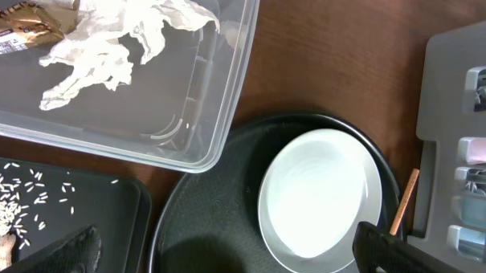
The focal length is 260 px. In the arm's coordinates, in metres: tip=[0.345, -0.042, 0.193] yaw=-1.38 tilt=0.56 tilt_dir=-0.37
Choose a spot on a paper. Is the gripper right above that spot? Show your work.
Paper: pixel (88, 50)
Where the gripper would land: (170, 176)
Offset right in the picture ≈ -0.075 m
Offset up in the picture ≈ 0.116 m
Picture right, in the arm's axes = (cos(yaw), sin(yaw)) = (cos(-1.38), sin(-1.38)) = (0.190, -0.982)
Picture up, in the arm's axes = (-sin(yaw), cos(yaw)) = (0.982, 0.190)
Move = offset right × picture right + offset up × picture up = -0.075 × (0.190, -0.982) + 0.116 × (0.982, 0.190) = (0.100, 0.096) m
New position = tip + move = (0.345, -0.042) + (0.100, 0.096) = (0.445, 0.054) m
Length of the move = √(0.100² + 0.096²) = 0.139 m
Lined up (within 0.02 m)? 0.139 ≥ 0.02, so no
